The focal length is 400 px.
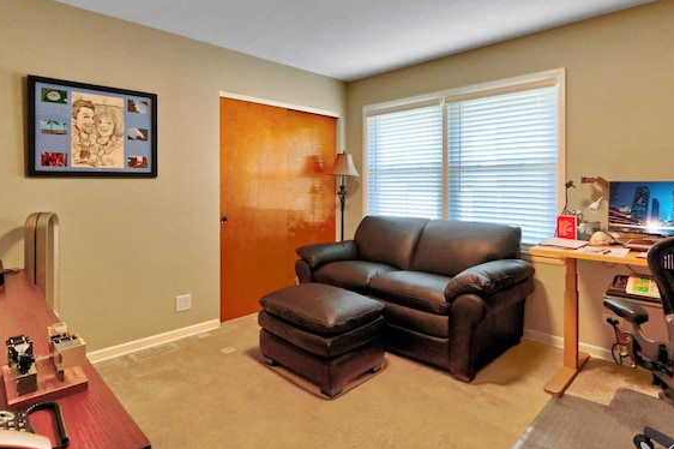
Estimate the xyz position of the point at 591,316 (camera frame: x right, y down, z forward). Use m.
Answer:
(1.86, 0.67, 2.96)

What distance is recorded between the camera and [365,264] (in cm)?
349

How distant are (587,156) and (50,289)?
3.51 metres

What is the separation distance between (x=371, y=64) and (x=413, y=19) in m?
1.07

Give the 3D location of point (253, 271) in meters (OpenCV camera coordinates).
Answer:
(-0.80, 0.45, 3.85)

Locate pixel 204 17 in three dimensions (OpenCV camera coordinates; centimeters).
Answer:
(-92, -144, 282)

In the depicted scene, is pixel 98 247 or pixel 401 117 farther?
pixel 401 117

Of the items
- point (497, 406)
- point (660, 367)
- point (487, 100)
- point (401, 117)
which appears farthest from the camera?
point (401, 117)

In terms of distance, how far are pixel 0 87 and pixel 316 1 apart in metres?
1.98

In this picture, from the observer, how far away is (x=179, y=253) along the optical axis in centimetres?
325

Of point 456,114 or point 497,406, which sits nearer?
point 497,406

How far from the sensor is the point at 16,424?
0.63m

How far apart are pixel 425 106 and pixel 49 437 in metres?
3.76

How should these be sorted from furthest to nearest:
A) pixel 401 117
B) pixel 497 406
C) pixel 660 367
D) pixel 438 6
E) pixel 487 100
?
pixel 401 117 → pixel 487 100 → pixel 438 6 → pixel 497 406 → pixel 660 367

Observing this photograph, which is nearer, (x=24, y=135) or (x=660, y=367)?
(x=660, y=367)

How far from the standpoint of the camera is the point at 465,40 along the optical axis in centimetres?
327

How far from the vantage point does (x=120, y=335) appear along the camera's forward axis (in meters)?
2.95

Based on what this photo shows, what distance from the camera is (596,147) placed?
290 cm

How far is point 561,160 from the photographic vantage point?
10.1ft

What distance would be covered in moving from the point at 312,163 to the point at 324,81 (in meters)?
0.89

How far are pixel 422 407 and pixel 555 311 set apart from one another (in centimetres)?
156

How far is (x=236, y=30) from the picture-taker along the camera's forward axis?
10.0 feet

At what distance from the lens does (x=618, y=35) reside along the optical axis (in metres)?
2.77
